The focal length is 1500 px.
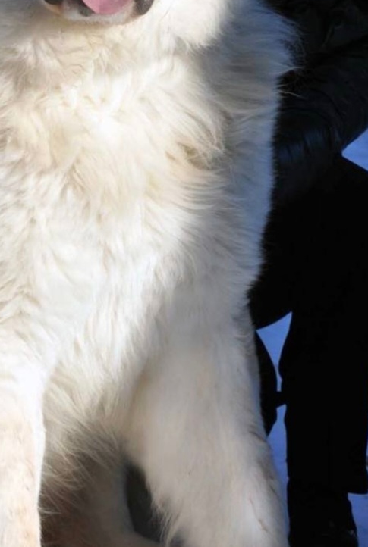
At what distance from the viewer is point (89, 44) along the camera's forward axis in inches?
95.5

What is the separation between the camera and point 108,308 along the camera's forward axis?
7.87 ft

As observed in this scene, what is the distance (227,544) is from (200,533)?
0.19 feet

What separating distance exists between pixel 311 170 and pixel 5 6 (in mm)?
766

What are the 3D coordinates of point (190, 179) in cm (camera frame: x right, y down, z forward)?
(1, -16, 247)

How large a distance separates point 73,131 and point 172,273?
28 cm

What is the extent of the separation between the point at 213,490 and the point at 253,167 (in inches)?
21.9

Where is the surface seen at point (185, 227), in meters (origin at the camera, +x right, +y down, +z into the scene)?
(0.00, -0.07, 2.44)

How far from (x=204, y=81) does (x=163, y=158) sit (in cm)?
18

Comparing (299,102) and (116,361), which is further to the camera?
(299,102)

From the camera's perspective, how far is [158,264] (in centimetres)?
242

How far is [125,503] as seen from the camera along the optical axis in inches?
115

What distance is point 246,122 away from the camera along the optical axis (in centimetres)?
257

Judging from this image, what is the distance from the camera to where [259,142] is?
102 inches

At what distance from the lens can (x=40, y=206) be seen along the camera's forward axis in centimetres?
234

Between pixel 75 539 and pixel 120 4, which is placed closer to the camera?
pixel 120 4

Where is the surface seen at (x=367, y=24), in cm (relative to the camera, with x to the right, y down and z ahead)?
(38, -51, 306)

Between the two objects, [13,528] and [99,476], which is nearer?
[13,528]

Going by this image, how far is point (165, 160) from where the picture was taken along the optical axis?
2.46 m

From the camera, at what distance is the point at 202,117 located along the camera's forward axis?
99.1 inches

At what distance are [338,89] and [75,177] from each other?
0.82m
